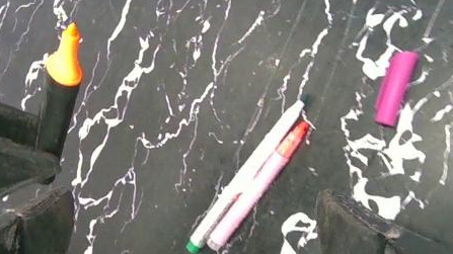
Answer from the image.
Q1. If we cropped this photo down to only its left half, would the orange cap located at (x=64, y=66) still be in it?
A1. yes

Q2. If this photo were printed on clear film and viewed from the back, would the magenta cap located at (x=401, y=66) be on the left or right of the orange cap located at (x=64, y=66)?
A2. left

Q3. If the left and right halves of the photo were swapped, would the magenta cap located at (x=401, y=66) end up in the left half?
A3. yes

